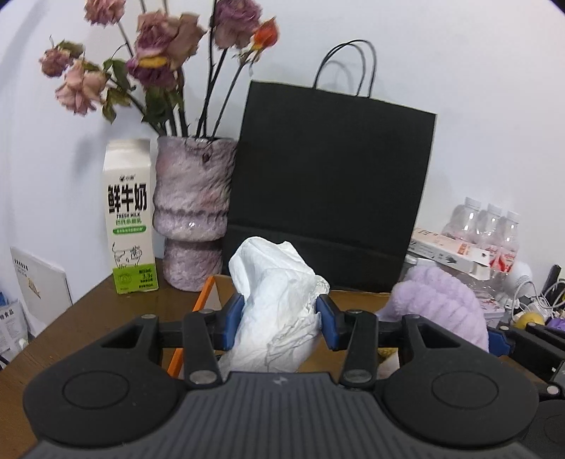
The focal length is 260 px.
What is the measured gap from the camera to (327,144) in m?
0.313

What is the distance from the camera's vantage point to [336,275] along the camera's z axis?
36.0 cm

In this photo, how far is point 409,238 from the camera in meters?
0.325

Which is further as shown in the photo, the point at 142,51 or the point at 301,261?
the point at 142,51

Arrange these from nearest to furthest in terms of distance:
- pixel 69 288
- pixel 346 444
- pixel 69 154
pixel 346 444
pixel 69 154
pixel 69 288

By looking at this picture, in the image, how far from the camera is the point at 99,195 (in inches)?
19.61

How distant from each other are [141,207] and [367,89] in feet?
1.317

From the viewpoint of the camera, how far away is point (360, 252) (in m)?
0.345

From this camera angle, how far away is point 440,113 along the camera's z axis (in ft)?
1.204

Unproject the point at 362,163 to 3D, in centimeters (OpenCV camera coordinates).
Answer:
(10.3, -9.1, 31.2)

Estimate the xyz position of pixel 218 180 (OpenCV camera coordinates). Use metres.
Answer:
(-0.087, -0.076, 0.351)

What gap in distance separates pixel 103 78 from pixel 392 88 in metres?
0.439

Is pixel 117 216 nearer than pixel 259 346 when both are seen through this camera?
No

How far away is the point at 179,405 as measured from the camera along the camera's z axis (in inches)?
1.86

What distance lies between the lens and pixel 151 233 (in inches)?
13.99

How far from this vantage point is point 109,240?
324 mm

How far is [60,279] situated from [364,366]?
2.961ft

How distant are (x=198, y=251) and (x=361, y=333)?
0.339 m

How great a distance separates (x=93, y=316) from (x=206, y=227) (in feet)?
0.711

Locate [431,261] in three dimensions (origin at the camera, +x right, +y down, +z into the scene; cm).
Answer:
(21.5, 3.7, 33.3)

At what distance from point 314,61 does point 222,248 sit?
0.342 metres

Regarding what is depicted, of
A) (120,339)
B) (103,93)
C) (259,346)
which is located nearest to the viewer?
(120,339)

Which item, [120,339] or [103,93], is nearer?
[120,339]
